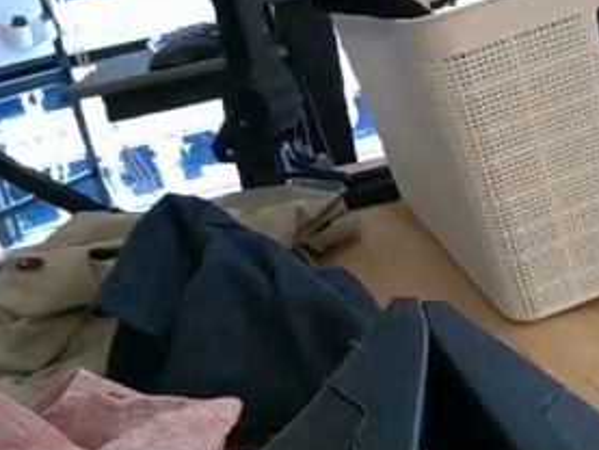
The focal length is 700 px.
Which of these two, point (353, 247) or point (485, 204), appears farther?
point (353, 247)

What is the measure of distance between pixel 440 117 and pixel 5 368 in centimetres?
41.3

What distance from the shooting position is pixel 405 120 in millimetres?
489

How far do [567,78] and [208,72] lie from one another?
887mm

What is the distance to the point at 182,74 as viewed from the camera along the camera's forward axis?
3.933ft

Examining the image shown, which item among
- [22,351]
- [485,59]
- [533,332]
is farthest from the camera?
[22,351]

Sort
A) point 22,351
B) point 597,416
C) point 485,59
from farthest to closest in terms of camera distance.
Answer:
point 22,351, point 485,59, point 597,416

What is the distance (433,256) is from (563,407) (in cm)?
54.4

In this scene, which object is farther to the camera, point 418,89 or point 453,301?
point 453,301

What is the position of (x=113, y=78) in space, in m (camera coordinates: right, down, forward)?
(-0.315, -0.250, 1.221)

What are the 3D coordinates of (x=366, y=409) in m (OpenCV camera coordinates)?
(0.007, 0.018, 0.070)

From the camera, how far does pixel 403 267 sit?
0.600 meters

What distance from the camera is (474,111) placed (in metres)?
0.392

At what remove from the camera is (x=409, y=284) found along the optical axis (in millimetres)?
568

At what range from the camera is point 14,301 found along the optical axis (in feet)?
1.953

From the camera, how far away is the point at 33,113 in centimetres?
352.1

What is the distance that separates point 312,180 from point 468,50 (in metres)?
0.398

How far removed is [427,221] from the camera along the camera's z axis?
614mm

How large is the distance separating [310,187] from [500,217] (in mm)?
358

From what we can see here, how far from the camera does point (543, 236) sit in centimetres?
42.6

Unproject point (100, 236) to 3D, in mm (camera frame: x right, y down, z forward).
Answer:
(-174, 10, 638)

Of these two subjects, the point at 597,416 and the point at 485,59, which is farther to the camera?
the point at 485,59

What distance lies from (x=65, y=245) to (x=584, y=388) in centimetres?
44.7
